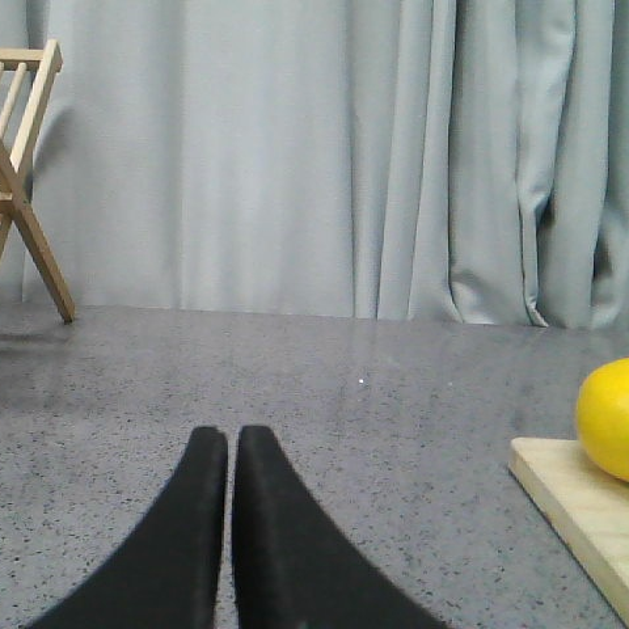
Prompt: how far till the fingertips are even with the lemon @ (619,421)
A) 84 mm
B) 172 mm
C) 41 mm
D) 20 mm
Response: B

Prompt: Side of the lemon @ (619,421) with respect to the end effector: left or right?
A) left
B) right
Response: B

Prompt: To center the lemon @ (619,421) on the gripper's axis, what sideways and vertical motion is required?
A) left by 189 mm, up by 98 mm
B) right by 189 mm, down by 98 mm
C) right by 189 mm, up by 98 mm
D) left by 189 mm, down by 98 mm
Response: B

